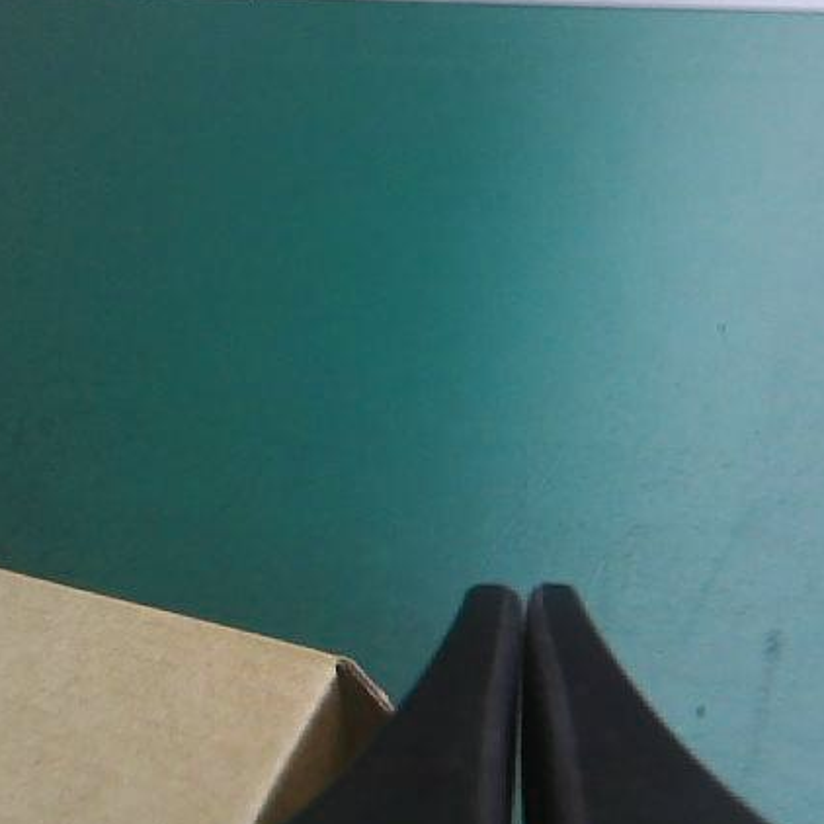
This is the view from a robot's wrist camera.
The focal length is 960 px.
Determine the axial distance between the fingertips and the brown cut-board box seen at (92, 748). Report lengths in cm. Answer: 5.5
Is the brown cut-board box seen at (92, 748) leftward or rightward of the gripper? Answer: left
